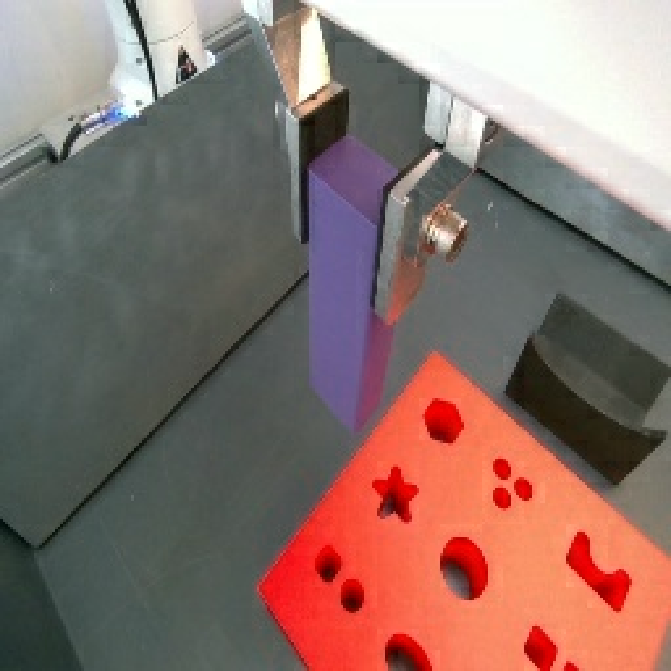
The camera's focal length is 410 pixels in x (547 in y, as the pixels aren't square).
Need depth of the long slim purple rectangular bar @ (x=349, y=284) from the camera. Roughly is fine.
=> About 15 cm
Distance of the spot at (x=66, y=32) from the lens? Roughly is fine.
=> About 61 cm
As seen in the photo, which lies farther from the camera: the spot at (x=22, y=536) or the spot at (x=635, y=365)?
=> The spot at (x=635, y=365)
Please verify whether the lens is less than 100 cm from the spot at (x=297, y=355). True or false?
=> True
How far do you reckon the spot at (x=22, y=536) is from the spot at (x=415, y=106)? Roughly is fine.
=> About 59 cm
